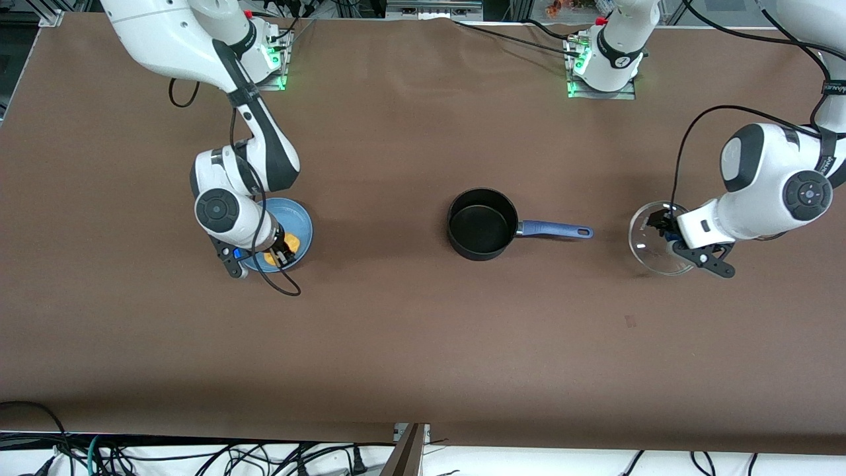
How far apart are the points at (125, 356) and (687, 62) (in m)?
1.710
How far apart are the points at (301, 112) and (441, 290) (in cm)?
65.0
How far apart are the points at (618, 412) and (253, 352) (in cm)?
85.3
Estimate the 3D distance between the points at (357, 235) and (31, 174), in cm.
91.1
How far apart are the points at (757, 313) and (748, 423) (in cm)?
26.1
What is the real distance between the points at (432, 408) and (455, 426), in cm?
6.3
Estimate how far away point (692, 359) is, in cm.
101.5
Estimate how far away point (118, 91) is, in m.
1.253
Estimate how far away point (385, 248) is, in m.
1.102
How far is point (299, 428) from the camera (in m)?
0.965
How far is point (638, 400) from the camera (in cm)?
98.5
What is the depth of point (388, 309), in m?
1.048
